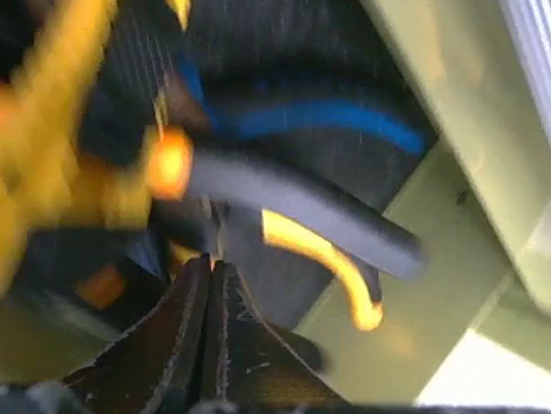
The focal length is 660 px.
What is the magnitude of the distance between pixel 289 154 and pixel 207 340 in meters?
0.110

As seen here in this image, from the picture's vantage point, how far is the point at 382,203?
24.2 centimetres

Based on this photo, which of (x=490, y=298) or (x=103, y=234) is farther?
(x=490, y=298)

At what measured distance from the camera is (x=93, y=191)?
0.336 feet

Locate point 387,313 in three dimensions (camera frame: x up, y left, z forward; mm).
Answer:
(-36, -38, 228)

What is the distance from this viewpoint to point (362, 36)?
0.672 feet

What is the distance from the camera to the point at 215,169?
0.126 metres

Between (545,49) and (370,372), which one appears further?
(370,372)

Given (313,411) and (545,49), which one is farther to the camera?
(545,49)

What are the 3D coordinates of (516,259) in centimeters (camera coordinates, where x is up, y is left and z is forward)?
(-1.4, -6.5, 18.3)

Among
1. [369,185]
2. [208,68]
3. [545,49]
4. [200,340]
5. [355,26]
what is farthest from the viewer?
[369,185]

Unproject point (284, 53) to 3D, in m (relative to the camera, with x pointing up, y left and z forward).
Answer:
(0.044, -0.002, 0.187)

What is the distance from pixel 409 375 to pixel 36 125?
15.9cm

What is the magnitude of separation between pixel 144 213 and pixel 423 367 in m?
0.131

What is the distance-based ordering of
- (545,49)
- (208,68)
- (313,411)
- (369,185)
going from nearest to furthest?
(313,411) → (545,49) → (208,68) → (369,185)

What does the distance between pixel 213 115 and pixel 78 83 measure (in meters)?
0.066

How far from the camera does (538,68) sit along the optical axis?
7.5 cm

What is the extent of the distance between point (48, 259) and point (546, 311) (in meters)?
0.159

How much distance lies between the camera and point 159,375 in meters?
0.083

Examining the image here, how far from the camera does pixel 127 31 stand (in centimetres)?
10.5

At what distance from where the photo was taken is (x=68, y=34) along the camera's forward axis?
0.324ft

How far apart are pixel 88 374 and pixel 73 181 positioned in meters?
0.030

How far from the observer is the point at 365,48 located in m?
0.207
